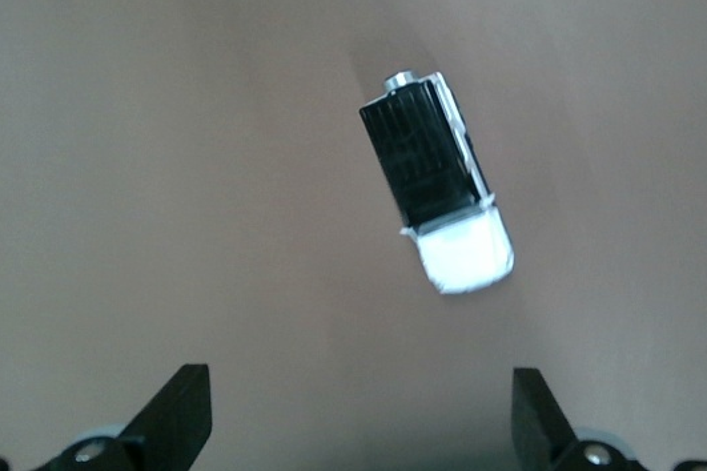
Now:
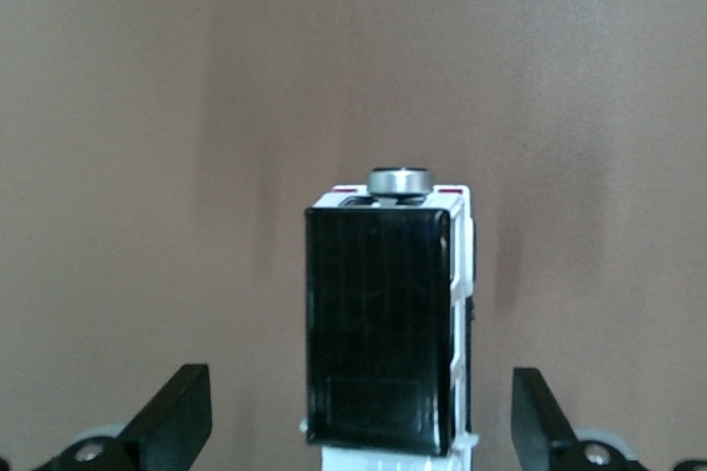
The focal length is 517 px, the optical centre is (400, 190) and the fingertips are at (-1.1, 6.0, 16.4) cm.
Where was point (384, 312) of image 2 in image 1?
[418, 143]
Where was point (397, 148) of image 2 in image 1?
[391, 67]
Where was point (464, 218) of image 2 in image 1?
[442, 87]
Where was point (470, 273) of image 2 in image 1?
[455, 118]
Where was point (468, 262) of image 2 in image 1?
[454, 109]
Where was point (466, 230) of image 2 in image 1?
[447, 93]
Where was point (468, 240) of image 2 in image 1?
[449, 98]
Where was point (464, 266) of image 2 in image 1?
[452, 111]
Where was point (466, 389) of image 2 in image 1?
[480, 176]
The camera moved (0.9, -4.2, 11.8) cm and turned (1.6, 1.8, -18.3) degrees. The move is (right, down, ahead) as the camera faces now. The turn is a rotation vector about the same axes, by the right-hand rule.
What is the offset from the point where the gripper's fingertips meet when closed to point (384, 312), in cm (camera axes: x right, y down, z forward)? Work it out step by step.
Match in image 1: (418, 143)
Lens distortion: small
With the camera's turn undone = (418, 143) rotated by (-1.6, -1.8, 18.3) degrees = (414, 163)
Shift in y = 163 - 312 = -149 px
Pixels from centre = 163 - 190 = -27 px
Depth = (focal length · move down - pixels from centre · move ahead) / shift = (517 · (-4.2) - (-27) · 11.8) / (-149) = (-2171.4 - (-318.6)) / (-149) = -1852.8 / (-149) = 12.4 cm
Right of the camera = (x - centre x) · depth / focal length = (384 - 400) · 12.4 / 517 = -0.4 cm
Down from the camera = (y - centre y) · depth / focal length = (312 - 190) · 12.4 / 517 = 2.9 cm
Offset = (right, down, depth) - fingertips = (-0.4, 2.9, 12.4) - (-1.1, 6.0, 16.4) = (0.7, -3.1, -4.0) cm
Between the fingers? no
